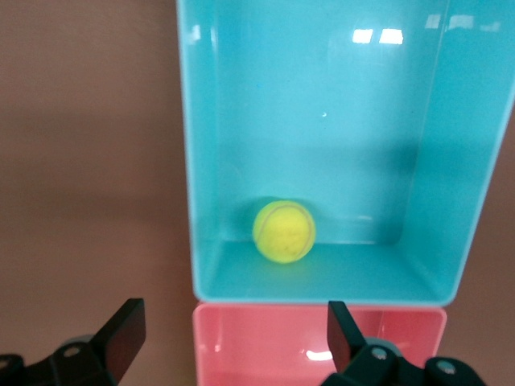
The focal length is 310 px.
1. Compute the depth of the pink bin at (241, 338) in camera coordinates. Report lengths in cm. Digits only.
41.9
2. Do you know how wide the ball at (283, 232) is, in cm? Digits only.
6.6
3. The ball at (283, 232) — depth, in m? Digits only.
0.309
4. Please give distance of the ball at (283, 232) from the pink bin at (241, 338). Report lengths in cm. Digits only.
19.8
